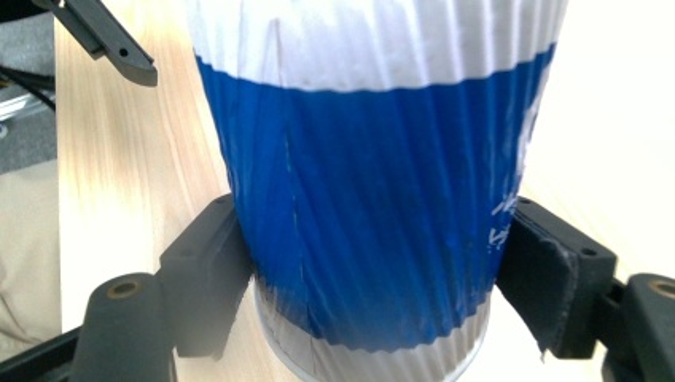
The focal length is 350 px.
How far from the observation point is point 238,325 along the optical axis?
7.50 inches

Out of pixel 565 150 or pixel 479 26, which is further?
pixel 565 150

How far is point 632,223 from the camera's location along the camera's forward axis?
20.1cm

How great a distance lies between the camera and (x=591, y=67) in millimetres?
257

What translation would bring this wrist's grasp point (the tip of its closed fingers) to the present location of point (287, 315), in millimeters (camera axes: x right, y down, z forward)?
(-19, 20, -38)

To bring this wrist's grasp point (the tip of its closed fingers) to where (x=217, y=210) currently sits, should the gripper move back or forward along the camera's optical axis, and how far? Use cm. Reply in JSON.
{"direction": "back", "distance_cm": 3.1}

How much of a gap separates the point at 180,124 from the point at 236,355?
0.169 meters

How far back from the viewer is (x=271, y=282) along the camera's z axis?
0.073 meters

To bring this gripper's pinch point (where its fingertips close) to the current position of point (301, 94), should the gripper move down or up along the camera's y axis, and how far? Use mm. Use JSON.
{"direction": "up", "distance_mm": 19}

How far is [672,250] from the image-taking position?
0.633 feet

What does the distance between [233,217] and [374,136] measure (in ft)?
0.147

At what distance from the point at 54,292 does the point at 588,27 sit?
501 millimetres

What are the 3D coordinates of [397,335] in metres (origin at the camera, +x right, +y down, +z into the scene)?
(0.012, 0.029, 0.069)

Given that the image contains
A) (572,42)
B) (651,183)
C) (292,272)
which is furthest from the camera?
(572,42)

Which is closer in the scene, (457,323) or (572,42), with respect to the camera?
(457,323)

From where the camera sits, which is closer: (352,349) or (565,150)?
(352,349)

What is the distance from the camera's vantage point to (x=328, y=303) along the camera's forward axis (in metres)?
0.066

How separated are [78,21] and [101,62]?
0.212 metres

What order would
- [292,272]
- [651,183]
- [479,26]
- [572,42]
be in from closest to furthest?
[479,26] < [292,272] < [651,183] < [572,42]

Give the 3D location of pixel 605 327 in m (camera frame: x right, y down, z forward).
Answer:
(0.051, 0.026, 0.065)

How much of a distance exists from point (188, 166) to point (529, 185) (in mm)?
227

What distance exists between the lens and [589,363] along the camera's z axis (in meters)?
0.171

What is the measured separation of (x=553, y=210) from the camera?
0.684ft

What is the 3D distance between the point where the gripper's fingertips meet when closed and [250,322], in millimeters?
117

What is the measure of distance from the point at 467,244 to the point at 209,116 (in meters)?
0.241

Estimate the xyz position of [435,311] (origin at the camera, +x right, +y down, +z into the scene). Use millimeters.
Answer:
(19, 24, 68)

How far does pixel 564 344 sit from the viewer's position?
0.227 ft
